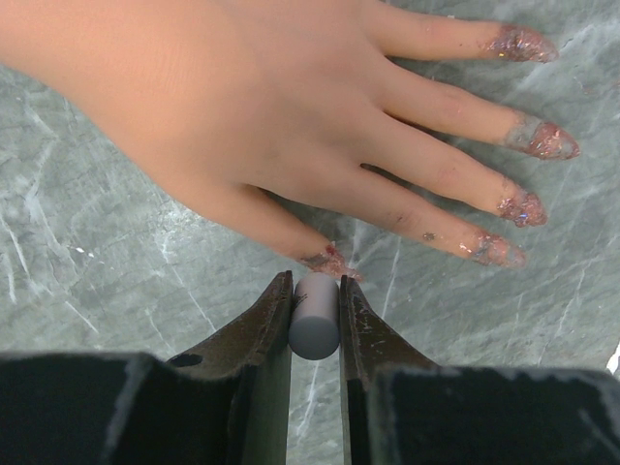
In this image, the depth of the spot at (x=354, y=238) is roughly 18.1 cm.
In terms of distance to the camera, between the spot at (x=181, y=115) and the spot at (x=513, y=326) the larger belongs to the spot at (x=513, y=326).
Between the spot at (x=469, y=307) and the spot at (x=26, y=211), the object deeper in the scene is the spot at (x=469, y=307).
